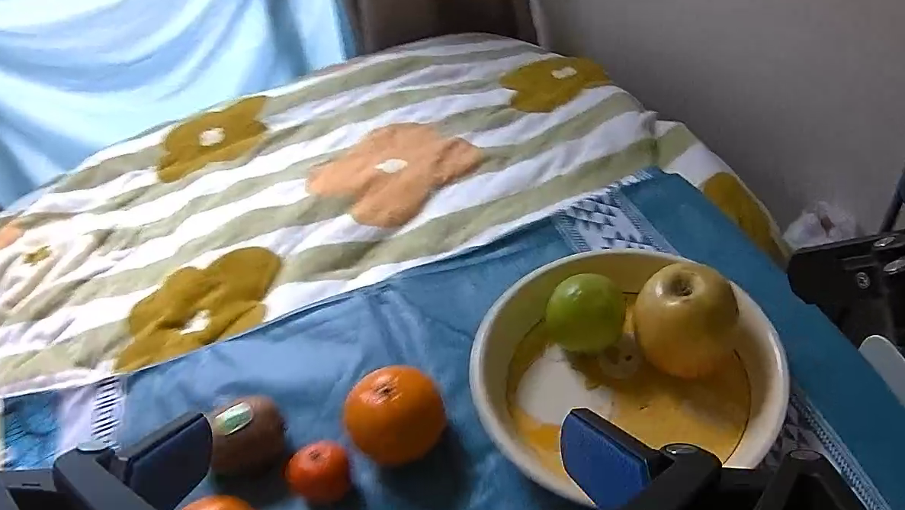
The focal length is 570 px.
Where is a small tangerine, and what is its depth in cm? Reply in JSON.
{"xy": [319, 471], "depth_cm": 32.3}
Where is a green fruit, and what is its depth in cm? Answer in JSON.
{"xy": [583, 311], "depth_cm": 34.5}
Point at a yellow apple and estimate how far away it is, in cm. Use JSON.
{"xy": [686, 320], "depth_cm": 30.6}
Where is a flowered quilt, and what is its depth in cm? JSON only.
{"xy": [259, 185], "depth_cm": 100.4}
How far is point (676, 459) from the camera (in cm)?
9.2
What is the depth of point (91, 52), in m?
1.357
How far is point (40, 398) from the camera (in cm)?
43.7
